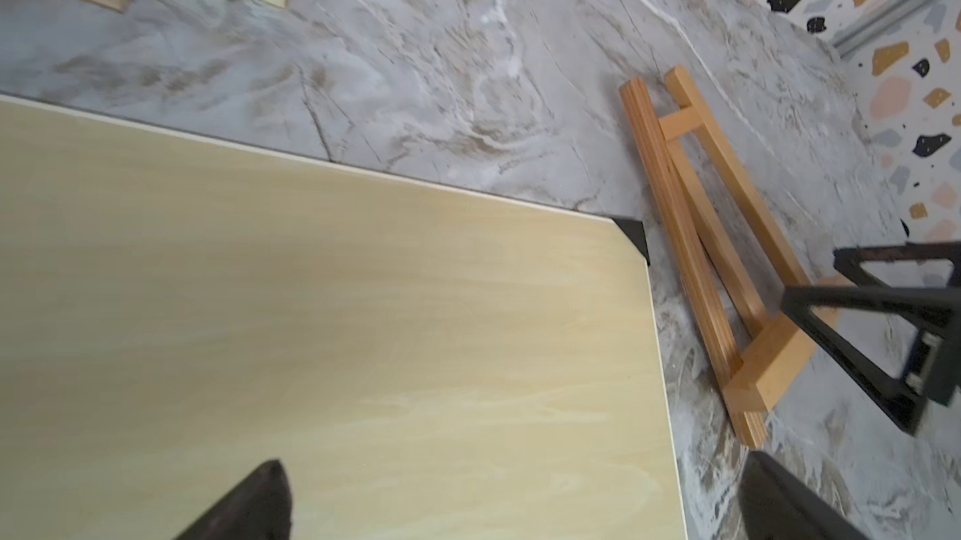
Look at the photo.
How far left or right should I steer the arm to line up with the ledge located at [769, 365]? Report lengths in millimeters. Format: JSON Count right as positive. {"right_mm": 179}
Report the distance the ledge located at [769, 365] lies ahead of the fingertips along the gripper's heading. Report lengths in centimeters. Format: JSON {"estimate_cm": 18.0}
